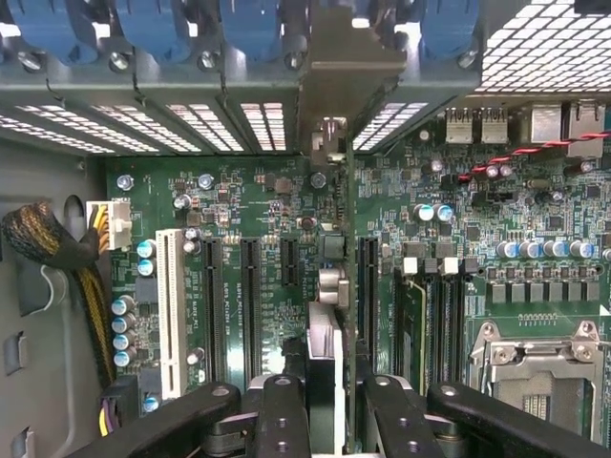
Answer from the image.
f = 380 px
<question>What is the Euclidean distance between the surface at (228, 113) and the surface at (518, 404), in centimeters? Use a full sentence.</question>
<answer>The estimated distance from the surface at (518, 404) to the surface at (228, 113) is 21.5 cm.</answer>
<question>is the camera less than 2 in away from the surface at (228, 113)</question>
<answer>no</answer>
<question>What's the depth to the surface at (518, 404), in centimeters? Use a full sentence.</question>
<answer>In this image, the depth of the surface at (518, 404) is roughly 20.6 cm.</answer>
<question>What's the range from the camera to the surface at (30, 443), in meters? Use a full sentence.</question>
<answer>The surface at (30, 443) sits 0.148 m from the camera.</answer>
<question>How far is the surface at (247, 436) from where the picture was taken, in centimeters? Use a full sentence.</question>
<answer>The surface at (247, 436) has a depth from the camera of 9.9 cm.</answer>
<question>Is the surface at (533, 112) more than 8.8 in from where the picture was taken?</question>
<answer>no</answer>
